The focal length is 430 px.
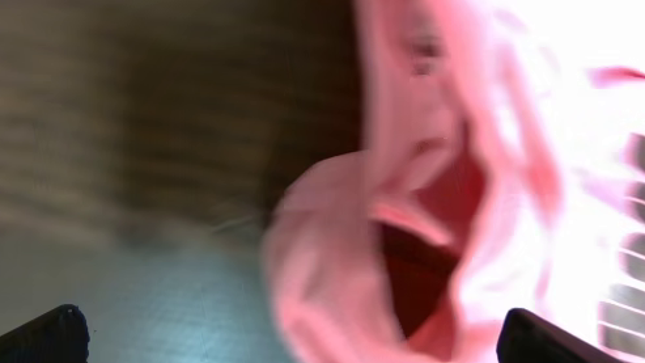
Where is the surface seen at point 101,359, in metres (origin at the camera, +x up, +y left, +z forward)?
(-0.071, 0.088, 0.162)

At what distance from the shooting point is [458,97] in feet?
0.58

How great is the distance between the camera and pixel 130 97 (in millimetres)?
161

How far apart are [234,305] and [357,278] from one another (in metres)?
0.05

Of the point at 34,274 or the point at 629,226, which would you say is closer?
the point at 34,274

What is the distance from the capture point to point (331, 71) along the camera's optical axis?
0.574ft

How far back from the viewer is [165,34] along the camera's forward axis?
0.16 m

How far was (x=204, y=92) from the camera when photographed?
0.17 m

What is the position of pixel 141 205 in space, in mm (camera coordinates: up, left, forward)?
(-9, 72, 163)

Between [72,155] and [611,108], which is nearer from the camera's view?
[72,155]

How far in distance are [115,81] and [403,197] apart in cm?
12.4

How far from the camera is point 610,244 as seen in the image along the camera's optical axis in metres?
0.20

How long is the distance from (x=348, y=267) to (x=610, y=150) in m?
0.13

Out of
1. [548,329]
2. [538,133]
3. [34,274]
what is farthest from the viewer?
[538,133]

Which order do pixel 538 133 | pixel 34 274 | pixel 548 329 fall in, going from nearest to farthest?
1. pixel 548 329
2. pixel 34 274
3. pixel 538 133

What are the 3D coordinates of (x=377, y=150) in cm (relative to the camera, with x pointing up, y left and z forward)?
(1.3, -2.2, 17.4)

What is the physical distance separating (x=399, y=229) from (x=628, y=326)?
0.12 metres

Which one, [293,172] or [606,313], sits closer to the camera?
[293,172]

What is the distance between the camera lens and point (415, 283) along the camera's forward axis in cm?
18.3

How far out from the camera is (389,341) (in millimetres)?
168

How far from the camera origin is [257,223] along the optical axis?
0.17 m

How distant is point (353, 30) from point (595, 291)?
0.510ft

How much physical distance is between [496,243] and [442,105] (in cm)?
6.0
